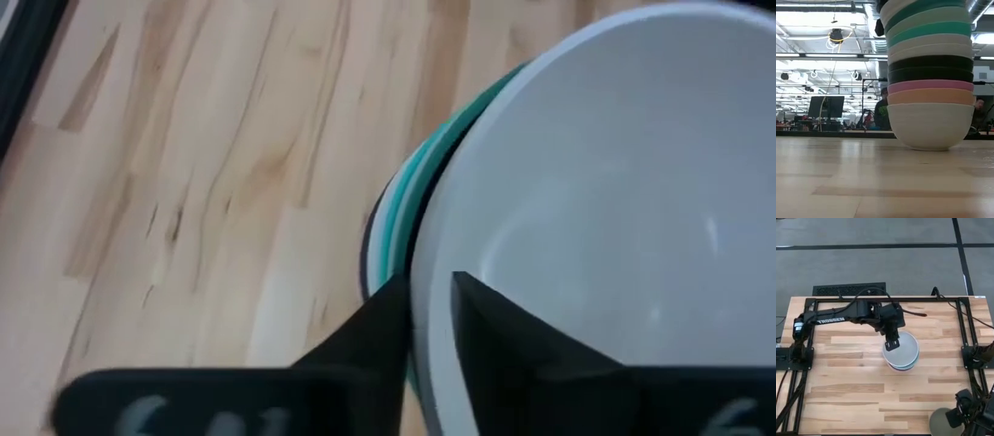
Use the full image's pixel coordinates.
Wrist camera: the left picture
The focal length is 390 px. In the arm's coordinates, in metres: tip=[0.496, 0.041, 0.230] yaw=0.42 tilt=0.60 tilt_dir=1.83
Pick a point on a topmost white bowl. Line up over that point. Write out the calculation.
Topmost white bowl: pixel (606, 207)
Spot straight below the gripper: (373, 309)
Error right in the image ≈ 0.073 m
Error up in the image ≈ 0.033 m
Image right, in the arm's axes = (cos(yaw), sin(yaw)) = (cos(0.42), sin(0.42)) = (0.913, 0.408)
Image up, in the arm's axes = (-sin(yaw), cos(yaw)) = (-0.408, 0.913)
Move = error right × image right + error up × image up = 0.073 × (0.913, 0.408) + 0.033 × (-0.408, 0.913) = (0.053, 0.060) m
Target = tip + move = (0.496, 0.041) + (0.053, 0.060) = (0.549, 0.101) m
Distance to move = √(0.053² + 0.060²) = 0.080 m
Lined up already (within 0.02 m)? 0.080 ≥ 0.02, so no
